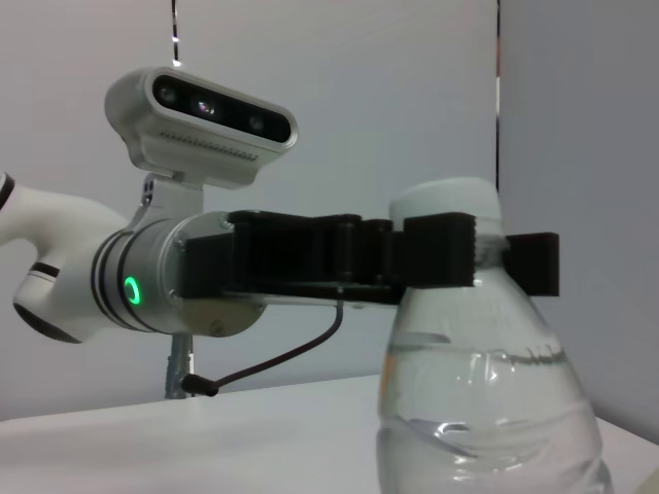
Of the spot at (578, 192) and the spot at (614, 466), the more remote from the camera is the spot at (578, 192).
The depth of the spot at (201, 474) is 52.5 cm.
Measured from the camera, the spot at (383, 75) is 76.2 cm away.
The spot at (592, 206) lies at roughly 66.2 cm from the camera.
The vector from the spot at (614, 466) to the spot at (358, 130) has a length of 45.1 cm.
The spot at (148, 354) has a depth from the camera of 72.4 cm.
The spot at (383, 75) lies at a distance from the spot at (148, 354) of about 43.3 cm.
